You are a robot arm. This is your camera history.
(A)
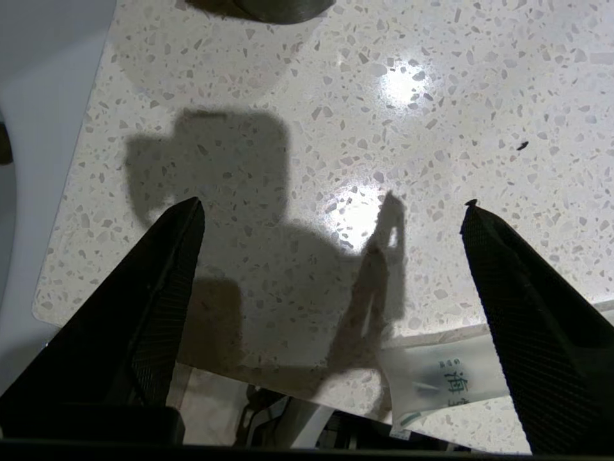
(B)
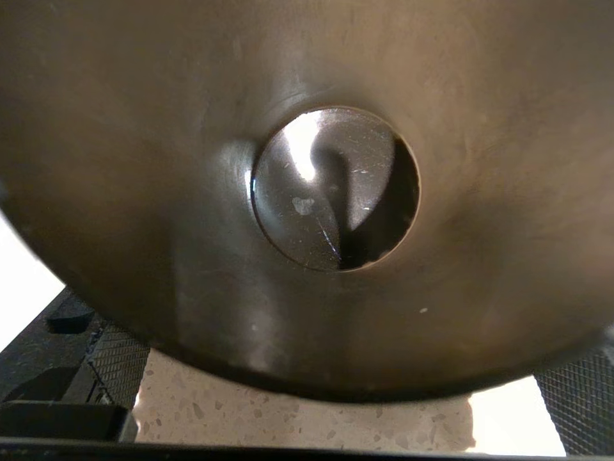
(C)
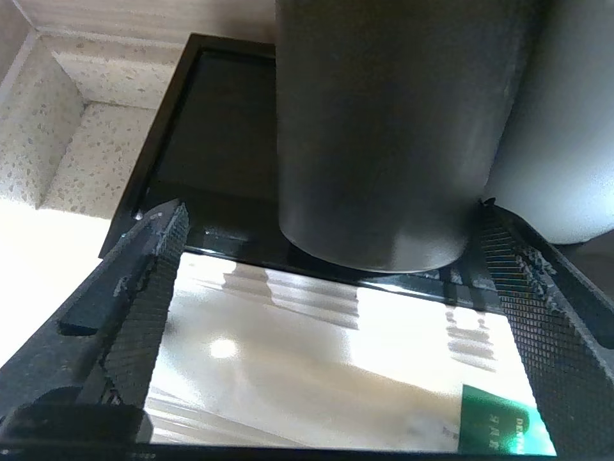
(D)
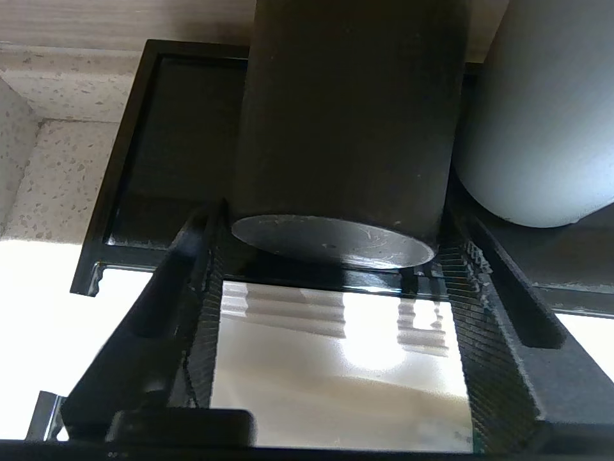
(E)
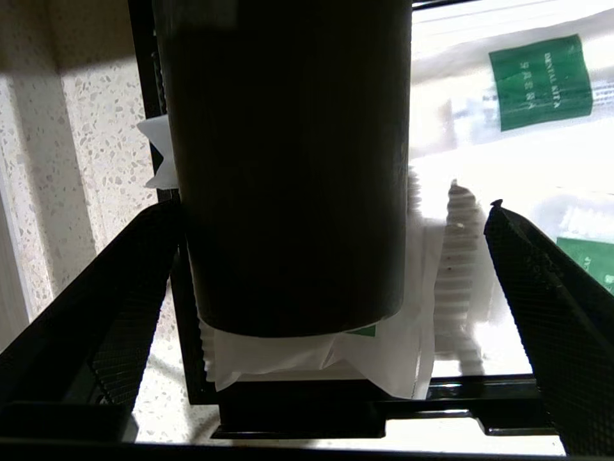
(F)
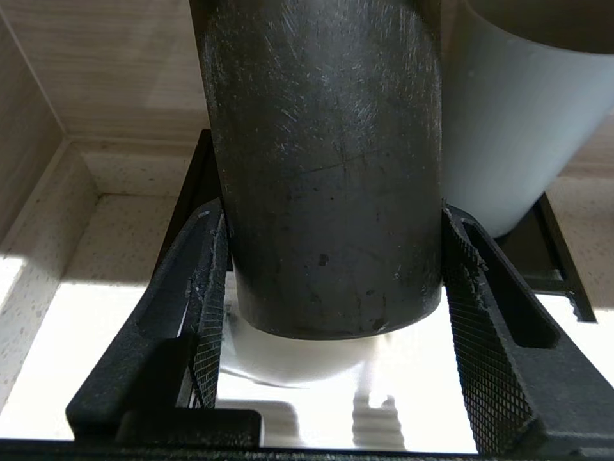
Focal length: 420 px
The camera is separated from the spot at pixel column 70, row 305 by 260 mm.
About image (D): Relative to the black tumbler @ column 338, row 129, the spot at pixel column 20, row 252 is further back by 126 mm.
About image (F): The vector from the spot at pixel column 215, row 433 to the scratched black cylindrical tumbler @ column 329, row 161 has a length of 56 mm.
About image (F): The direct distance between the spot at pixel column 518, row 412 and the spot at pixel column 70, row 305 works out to 268 mm.
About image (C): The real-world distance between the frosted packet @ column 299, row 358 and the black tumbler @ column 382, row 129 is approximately 82 mm.
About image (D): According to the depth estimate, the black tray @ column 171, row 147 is 165 mm from the camera.
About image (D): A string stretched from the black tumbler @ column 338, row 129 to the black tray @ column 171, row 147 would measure 96 mm.
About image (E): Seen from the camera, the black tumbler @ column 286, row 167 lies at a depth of 103 mm.
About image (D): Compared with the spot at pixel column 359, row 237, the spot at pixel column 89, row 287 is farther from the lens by 39 mm.
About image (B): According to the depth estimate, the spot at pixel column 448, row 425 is 138 mm from the camera.
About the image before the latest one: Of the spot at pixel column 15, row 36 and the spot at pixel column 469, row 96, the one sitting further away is the spot at pixel column 15, row 36.
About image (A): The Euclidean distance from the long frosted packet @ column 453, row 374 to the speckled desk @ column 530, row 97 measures 128 mm.
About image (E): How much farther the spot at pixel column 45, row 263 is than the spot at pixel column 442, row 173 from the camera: 58 mm.
